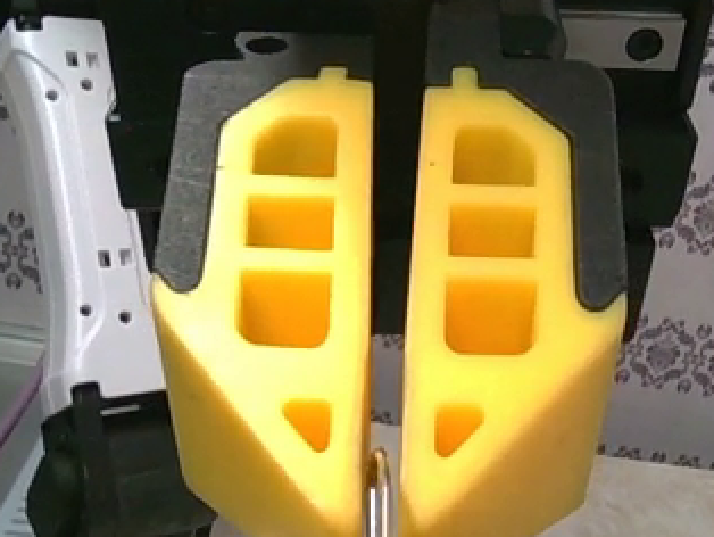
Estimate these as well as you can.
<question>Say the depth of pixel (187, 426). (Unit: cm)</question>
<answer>The camera sees pixel (187, 426) at a depth of 10.9 centimeters.</answer>
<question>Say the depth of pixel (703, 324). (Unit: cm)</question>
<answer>The camera sees pixel (703, 324) at a depth of 77.9 centimeters.</answer>
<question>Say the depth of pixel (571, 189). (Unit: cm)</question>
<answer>The camera sees pixel (571, 189) at a depth of 11.2 centimeters.</answer>
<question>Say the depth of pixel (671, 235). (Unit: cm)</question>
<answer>The camera sees pixel (671, 235) at a depth of 74.7 centimeters.</answer>
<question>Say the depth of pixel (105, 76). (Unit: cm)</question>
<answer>The camera sees pixel (105, 76) at a depth of 45.4 centimeters.</answer>
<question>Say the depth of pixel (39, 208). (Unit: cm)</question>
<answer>The camera sees pixel (39, 208) at a depth of 44.0 centimeters.</answer>
